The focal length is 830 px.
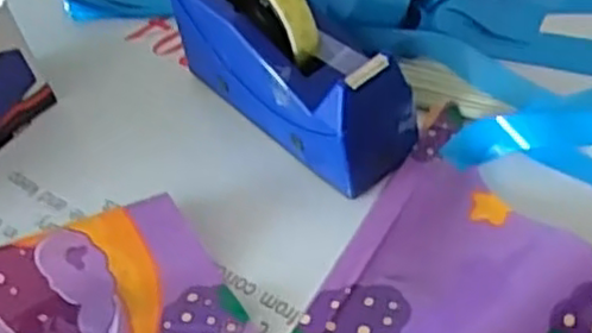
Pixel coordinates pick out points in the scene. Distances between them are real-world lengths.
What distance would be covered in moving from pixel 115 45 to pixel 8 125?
0.120m

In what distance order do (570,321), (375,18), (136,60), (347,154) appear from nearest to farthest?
(570,321) → (347,154) → (375,18) → (136,60)

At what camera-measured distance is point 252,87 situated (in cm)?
60.1

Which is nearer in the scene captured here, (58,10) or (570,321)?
(570,321)

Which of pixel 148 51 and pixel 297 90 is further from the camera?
pixel 148 51

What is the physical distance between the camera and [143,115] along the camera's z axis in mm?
688

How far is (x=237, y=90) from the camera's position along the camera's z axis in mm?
633

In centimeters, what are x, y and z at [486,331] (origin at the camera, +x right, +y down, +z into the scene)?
(11.6, 10.0, 49.6)

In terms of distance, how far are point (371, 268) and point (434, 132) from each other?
0.121 meters

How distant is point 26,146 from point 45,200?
6.2 centimetres

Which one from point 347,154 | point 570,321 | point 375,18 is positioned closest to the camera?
point 570,321

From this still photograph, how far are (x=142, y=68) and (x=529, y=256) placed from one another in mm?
369

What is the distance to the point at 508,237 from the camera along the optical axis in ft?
1.771

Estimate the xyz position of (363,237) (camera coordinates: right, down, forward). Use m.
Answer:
(0.045, 0.048, 0.558)

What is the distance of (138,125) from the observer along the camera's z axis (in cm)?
68.3

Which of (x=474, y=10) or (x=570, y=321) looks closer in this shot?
(x=570, y=321)

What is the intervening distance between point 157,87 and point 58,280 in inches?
8.03

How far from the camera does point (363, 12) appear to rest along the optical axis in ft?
2.110

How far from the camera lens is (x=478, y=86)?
624mm

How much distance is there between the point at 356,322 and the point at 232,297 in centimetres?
8.3

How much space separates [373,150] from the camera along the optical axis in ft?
1.835

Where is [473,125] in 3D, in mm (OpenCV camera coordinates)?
(129, -30, 596)

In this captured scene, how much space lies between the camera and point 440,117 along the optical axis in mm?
615
